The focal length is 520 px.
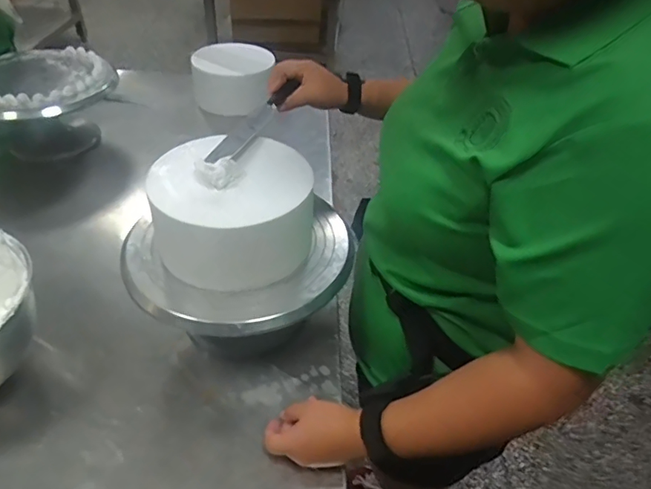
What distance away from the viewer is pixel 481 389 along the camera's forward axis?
484 mm

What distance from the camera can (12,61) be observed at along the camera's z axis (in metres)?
1.013

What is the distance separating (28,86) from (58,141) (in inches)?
5.23

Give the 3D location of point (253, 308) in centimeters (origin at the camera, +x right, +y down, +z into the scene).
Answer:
(-8.5, 7.6, 61.3)

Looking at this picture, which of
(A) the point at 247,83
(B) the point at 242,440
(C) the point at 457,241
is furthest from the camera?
(A) the point at 247,83

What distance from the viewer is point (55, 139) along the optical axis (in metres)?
1.046

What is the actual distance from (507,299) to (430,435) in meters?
0.164

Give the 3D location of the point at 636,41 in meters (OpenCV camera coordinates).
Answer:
(0.224, -0.146, 0.370)

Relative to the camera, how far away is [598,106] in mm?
375

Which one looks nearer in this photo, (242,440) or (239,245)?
(239,245)

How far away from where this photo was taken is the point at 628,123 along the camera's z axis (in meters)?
0.370

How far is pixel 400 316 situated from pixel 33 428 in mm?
467

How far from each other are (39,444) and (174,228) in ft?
1.022

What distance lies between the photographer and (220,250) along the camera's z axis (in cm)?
55.8

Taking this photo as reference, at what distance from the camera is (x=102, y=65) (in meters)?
1.015

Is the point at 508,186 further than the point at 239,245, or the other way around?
the point at 239,245

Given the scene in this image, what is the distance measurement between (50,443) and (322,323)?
0.371 m

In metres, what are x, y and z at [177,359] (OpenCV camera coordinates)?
(-0.200, 0.155, 0.698)

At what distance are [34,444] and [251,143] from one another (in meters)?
0.443

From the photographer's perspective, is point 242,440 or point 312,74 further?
point 312,74

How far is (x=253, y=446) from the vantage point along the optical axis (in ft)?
2.014

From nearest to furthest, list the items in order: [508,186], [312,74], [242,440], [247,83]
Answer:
[508,186]
[242,440]
[312,74]
[247,83]

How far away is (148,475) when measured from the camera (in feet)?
1.911
